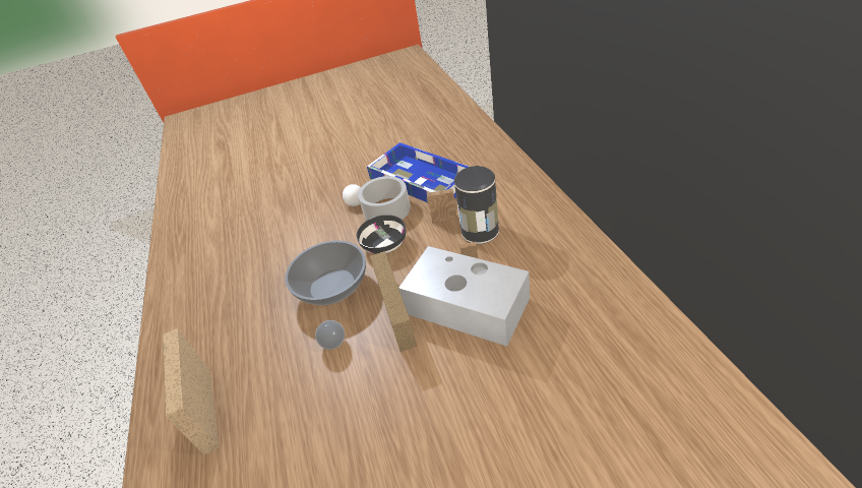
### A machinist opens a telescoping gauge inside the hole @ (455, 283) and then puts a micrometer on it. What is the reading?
3.2 cm

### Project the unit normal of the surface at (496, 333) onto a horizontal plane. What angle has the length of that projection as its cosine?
0°

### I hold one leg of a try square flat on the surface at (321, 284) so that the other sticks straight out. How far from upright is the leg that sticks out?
0°

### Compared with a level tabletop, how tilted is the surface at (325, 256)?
56°

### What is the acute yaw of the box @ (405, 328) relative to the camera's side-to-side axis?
73°

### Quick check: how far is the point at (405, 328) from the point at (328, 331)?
11.4 cm

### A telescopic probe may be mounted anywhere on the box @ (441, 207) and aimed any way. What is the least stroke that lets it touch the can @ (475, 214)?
2.7 cm

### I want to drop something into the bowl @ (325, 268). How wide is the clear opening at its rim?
12.4 cm

